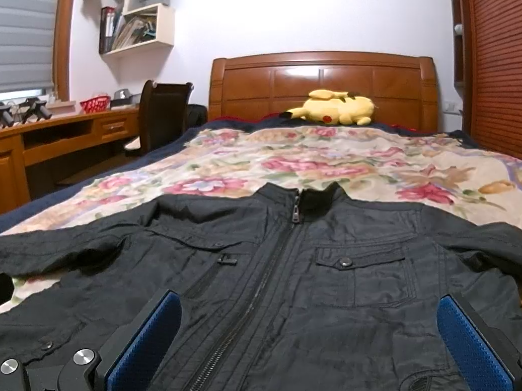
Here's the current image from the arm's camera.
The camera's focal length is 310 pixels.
Prompt: Kindly provide the distance between the large black zip-front jacket at (304,381) and the floral bedspread at (497,188). Roughly is fine.
Response: 62 centimeters

Prompt: Kindly provide the distance between the yellow plush toy at (326,106) and the wooden headboard at (251,88). Roughly is fine.
Response: 55 centimeters

Prompt: In this picture, how far from the camera is the large black zip-front jacket? Roughly is fine.
Response: 18 centimeters

Prompt: Camera distance of the yellow plush toy? Roughly is fine.
Response: 163 centimeters

